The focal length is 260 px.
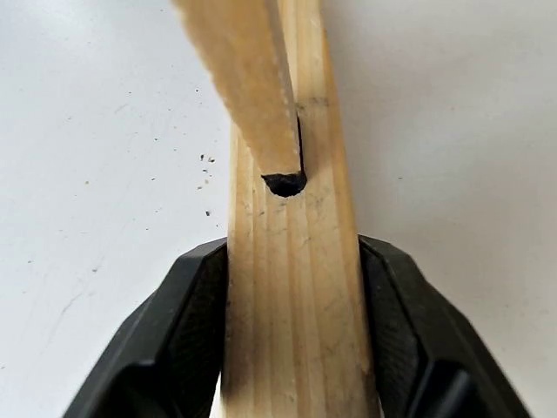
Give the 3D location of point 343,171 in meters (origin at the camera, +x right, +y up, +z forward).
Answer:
(0.018, 0.018, 0.085)

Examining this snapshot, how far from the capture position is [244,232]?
81mm

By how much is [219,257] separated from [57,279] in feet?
0.275

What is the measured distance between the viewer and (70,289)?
0.108 meters

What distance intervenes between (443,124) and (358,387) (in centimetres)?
11.2

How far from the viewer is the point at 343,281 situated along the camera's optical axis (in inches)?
2.87

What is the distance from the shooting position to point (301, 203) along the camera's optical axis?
0.081 meters

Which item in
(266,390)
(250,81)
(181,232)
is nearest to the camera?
(250,81)

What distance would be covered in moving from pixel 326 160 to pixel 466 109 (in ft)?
0.268

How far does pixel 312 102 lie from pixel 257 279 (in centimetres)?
6.6

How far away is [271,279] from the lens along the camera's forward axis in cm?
7.6

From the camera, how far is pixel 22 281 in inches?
4.32

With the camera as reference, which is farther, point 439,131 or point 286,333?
point 439,131

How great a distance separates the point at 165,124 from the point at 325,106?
0.083m

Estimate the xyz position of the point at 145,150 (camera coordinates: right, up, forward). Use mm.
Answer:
(-68, 36, 127)

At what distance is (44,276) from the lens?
0.361ft

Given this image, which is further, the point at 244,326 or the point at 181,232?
the point at 181,232

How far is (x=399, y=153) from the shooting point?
113 millimetres

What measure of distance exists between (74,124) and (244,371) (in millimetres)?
146

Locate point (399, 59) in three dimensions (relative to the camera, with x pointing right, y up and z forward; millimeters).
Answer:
(55, 80, 128)

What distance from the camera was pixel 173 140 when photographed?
128mm

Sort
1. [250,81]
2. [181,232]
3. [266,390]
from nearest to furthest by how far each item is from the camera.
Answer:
[250,81] < [266,390] < [181,232]
